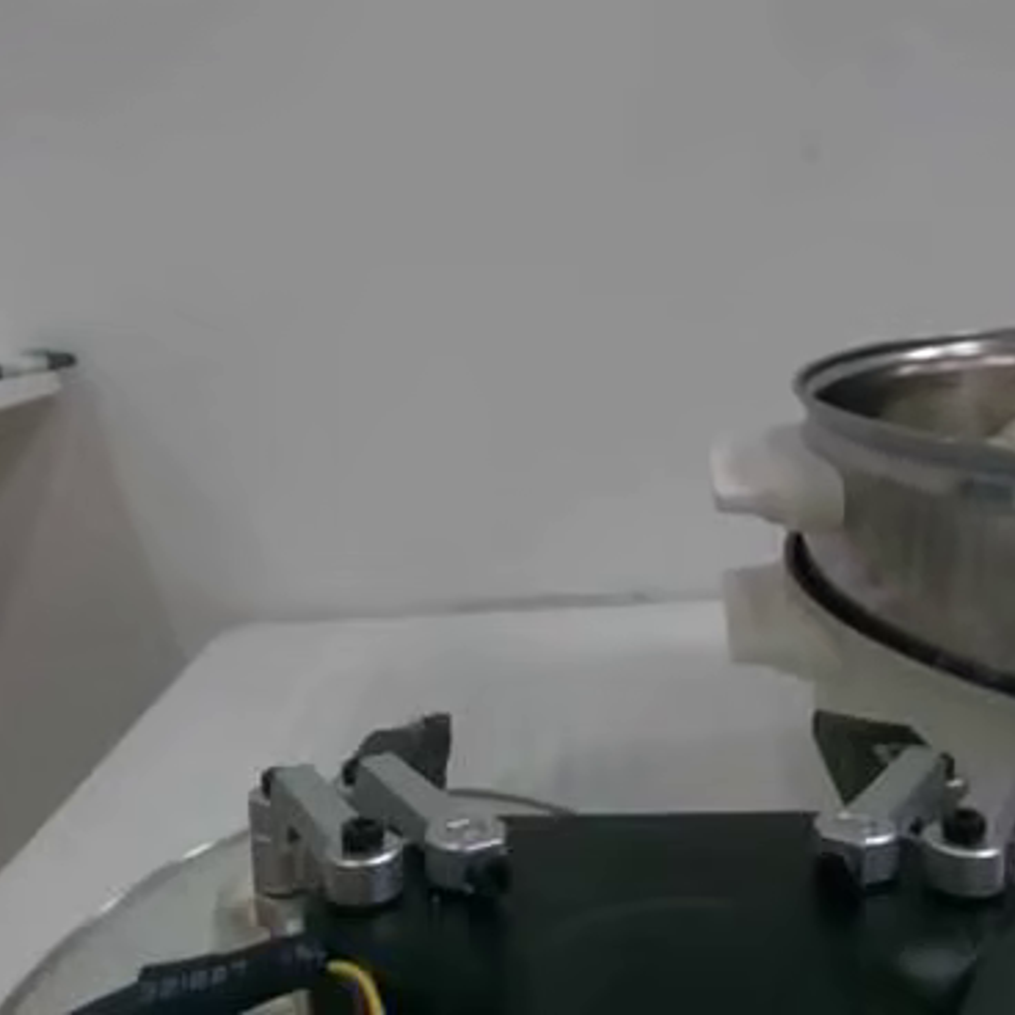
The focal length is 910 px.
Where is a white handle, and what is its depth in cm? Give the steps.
Location: (779, 484)
Opposite edges: (712, 478), (839, 478)
Size in pixels = 839 − 712 = 127 px
True size ≈ 4.6 cm
Distance from the camera = focal length × true size / size in pixels = 910 × 4.6 / 127 = 33.0 cm
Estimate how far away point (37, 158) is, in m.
0.652
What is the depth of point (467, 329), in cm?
68.0
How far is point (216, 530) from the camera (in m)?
0.736
